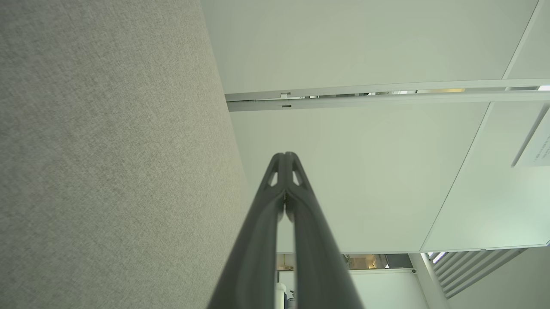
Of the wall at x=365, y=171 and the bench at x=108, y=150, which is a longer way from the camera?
the wall
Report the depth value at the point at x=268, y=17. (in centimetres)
60.9cm
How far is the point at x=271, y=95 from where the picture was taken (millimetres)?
754mm
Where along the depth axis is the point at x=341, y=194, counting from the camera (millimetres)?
1014mm
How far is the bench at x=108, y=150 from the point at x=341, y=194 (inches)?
39.1in
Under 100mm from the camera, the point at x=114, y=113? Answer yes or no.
no
